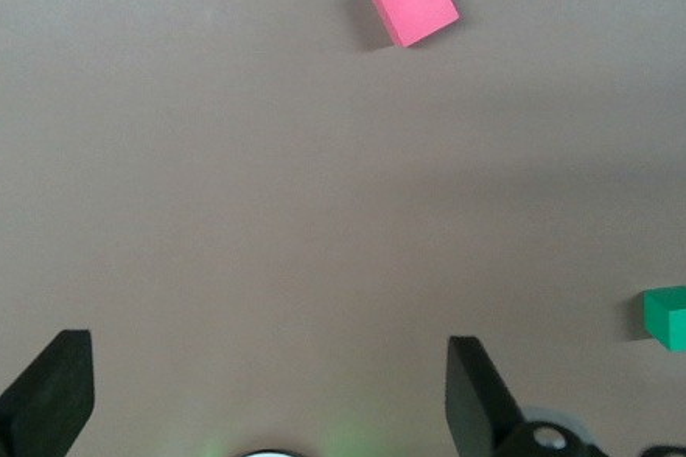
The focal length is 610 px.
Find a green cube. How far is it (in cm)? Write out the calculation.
Position in the image: (679, 314)
Endpoints: (679, 286), (679, 350)
Span in the image = 350 - 286 = 64 px
Real span ~ 7.1 cm
Depth = focal length * real span / span in the image = 610 * 7.1 / 64 = 67.7 cm
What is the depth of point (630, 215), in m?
0.673
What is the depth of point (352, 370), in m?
0.710
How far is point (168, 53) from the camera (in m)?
0.635
